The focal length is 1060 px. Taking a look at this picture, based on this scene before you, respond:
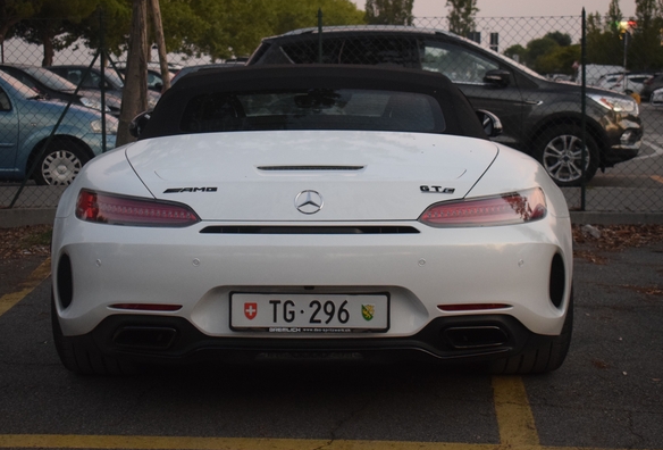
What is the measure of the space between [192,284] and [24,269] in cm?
397

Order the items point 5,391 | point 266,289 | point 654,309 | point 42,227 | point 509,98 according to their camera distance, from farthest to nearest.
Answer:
1. point 509,98
2. point 42,227
3. point 654,309
4. point 5,391
5. point 266,289

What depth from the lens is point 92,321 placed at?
3.74 meters

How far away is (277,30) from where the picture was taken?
224 feet

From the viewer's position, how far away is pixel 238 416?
12.7 ft

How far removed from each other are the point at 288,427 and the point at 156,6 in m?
10.2

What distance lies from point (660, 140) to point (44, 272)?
16.5m

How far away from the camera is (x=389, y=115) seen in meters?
4.49

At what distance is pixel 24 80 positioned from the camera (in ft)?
44.5

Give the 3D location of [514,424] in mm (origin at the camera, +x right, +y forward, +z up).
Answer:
(654, 3775, -710)

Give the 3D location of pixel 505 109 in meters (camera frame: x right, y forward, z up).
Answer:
(1.87, 11.39, 1.24)

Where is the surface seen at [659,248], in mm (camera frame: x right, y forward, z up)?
(2466, 7977, -175)

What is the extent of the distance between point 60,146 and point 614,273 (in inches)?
256

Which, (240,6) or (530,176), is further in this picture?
(240,6)

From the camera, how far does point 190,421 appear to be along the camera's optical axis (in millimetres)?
3812

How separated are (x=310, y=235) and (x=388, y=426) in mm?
767

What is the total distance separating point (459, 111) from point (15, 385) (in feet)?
7.11

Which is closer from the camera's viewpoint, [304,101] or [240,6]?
[304,101]

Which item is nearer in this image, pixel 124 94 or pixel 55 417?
pixel 55 417

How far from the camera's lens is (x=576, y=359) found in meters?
4.67

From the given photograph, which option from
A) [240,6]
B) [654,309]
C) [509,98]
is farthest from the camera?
[240,6]

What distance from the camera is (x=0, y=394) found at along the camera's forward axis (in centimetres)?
414

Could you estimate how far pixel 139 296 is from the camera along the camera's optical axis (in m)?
3.60
